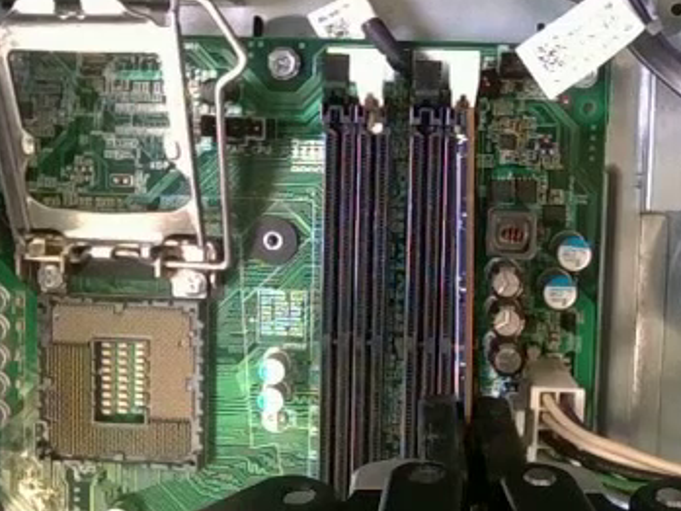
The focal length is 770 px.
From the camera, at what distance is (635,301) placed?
19.5cm

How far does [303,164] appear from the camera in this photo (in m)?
0.190

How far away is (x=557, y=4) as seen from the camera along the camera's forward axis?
7.29 inches

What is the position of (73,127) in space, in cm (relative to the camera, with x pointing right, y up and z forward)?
(-6.6, 3.2, 19.6)

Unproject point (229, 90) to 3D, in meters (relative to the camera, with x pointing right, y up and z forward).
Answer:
(-0.027, 0.040, 0.189)

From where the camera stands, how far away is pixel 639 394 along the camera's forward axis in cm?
20.0

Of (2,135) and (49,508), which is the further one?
(49,508)

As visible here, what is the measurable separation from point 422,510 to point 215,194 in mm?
106

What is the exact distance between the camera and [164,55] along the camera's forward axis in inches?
6.61

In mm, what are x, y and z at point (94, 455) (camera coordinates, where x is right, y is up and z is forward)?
(-62, -50, 206)

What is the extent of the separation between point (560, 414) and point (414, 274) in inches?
1.81

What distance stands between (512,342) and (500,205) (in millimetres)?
32

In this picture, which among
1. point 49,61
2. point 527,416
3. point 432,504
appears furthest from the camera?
point 49,61

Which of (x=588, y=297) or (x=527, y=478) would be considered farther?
(x=588, y=297)

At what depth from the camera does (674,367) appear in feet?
0.653

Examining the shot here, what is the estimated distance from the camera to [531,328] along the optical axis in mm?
186

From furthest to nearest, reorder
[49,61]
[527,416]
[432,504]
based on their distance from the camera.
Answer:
[49,61]
[527,416]
[432,504]

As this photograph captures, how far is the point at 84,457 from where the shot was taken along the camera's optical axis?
20.7cm

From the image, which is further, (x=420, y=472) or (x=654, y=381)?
(x=654, y=381)

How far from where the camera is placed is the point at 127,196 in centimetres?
19.7

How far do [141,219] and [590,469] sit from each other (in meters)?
0.117

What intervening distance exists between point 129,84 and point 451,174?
0.083m

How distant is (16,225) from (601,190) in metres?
0.143
